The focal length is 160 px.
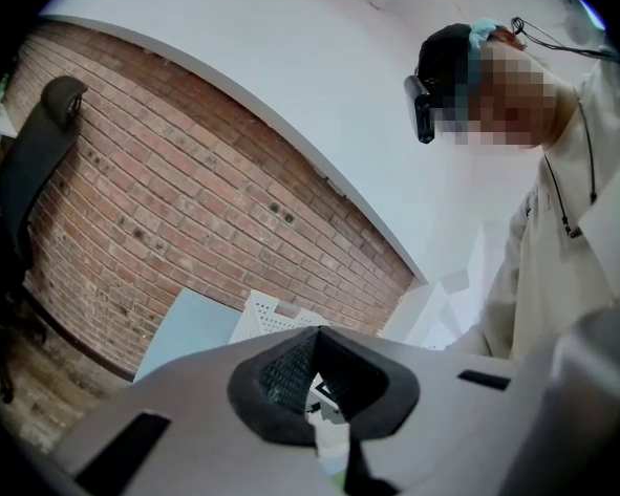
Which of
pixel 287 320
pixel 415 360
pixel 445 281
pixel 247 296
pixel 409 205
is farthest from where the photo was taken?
pixel 445 281

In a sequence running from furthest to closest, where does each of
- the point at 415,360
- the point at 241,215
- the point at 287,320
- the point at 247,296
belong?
the point at 247,296
the point at 241,215
the point at 287,320
the point at 415,360

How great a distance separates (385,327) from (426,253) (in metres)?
0.65

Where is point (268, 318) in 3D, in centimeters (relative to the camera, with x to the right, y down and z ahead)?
(-11.6, 19.2, 40.6)

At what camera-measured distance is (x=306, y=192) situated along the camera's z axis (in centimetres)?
64.2

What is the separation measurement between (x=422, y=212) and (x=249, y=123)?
3.154 ft

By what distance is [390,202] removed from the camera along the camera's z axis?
0.66 meters

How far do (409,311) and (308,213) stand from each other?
40.62 inches

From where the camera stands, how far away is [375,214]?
656 mm

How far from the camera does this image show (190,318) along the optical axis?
43.7 centimetres

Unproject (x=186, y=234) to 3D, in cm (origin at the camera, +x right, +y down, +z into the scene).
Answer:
(-44.5, -5.0, 49.2)

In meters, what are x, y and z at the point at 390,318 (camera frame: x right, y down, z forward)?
(0.630, 0.553, 1.092)

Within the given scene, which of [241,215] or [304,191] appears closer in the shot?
[241,215]

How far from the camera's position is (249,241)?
0.59 metres

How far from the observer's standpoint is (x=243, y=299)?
24.52 inches

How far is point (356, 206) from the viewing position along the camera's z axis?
2.473 ft

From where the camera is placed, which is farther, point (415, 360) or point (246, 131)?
point (246, 131)

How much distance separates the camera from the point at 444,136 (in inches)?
31.38

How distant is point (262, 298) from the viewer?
38.8 cm

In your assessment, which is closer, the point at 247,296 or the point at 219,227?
the point at 219,227

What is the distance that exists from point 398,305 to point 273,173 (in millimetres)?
1237

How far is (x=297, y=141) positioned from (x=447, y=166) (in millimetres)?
1127

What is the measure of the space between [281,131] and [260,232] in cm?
37.9
